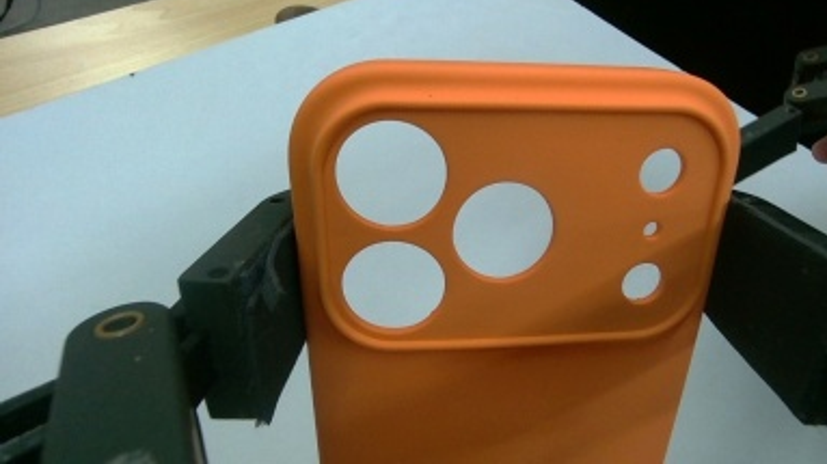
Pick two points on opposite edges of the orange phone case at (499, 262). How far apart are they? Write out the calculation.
Real size ≈ 7.0 cm
Endpoints: (301, 262), (713, 262)
Size in pixels = 713 - 301 = 412 px
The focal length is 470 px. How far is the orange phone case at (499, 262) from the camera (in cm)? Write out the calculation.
Distance = focal length × real size / size in pixels = 470 × 7.0 / 412 = 8.0 cm
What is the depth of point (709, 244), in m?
0.080
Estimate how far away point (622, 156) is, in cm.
7.4
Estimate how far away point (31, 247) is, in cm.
23.5
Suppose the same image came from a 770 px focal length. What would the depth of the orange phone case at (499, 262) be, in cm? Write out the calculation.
Distance = focal length × real size / size in pixels = 770 × 7.0 / 412 = 13.1 cm
